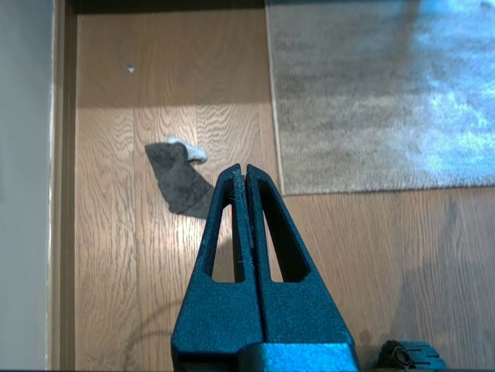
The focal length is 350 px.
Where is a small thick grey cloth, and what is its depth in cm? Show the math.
Position in the image: (186, 190)
Edges: (165, 143), (199, 217)
Span in the image = sqrt((199 - 165)**2 + (217 - 143)**2) = 81 px
True span ~ 15.4 cm
Distance = focal length * true span / span in the image = 350 * 15.4 / 81 = 66.5 cm
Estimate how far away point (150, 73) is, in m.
0.698
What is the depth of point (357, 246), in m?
0.661
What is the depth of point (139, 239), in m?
0.656
